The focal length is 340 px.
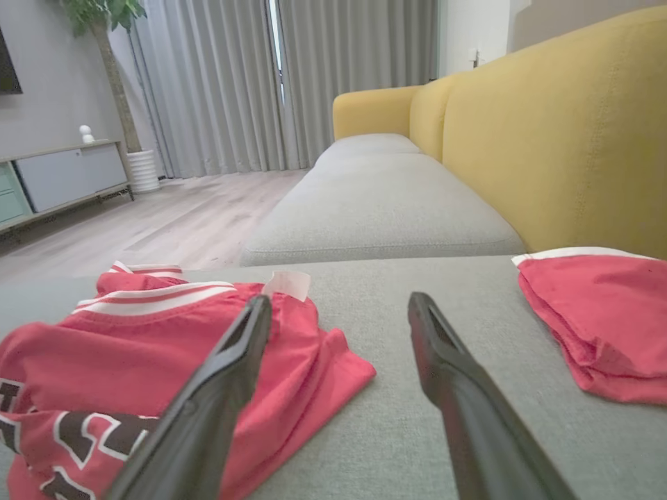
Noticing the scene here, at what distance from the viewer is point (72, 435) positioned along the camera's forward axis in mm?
163

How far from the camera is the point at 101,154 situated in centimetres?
260.4

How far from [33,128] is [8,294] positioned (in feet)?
8.848

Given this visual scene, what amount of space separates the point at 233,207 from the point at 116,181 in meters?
1.122

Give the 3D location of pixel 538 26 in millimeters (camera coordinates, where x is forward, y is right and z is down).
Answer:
(1275, 746, -814)

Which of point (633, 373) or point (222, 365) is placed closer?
point (222, 365)

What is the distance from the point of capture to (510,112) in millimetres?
765

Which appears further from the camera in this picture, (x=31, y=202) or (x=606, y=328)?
(x=31, y=202)

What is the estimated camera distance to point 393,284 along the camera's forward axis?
37.8 cm

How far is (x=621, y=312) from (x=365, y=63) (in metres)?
3.589

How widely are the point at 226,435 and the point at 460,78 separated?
61.50 inches

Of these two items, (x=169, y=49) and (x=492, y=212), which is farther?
(x=169, y=49)

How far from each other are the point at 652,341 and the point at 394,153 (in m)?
1.454

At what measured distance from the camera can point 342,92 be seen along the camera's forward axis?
3457 millimetres

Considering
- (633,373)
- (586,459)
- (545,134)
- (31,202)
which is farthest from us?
(31,202)

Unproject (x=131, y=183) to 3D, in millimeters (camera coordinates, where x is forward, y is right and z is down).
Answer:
(3057, -1782, -584)

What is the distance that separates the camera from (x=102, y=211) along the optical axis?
2671 millimetres

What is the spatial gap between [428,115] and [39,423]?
190.9cm

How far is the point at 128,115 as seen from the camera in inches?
121.09

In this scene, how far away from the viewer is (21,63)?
2.335 metres

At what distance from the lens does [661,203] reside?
1.610 feet

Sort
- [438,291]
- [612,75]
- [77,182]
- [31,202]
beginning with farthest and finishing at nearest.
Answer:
[77,182]
[31,202]
[612,75]
[438,291]

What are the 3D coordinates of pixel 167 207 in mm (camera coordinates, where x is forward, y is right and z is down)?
(2578, -1240, -316)
